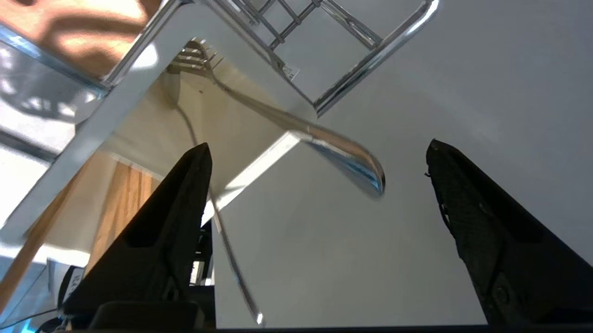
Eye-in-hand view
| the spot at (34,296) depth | 41.7 inches |
